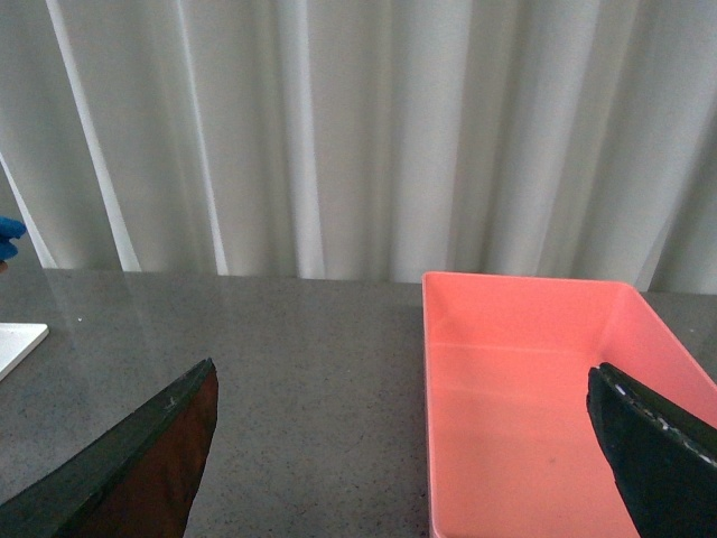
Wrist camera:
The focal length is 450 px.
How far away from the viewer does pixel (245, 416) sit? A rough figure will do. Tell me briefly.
Maybe 18 inches.
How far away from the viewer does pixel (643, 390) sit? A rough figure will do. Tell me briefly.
Maybe 3 inches.
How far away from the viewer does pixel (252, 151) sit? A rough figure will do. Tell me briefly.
Maybe 26 inches.
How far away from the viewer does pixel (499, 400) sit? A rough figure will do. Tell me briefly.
Maybe 19 inches.
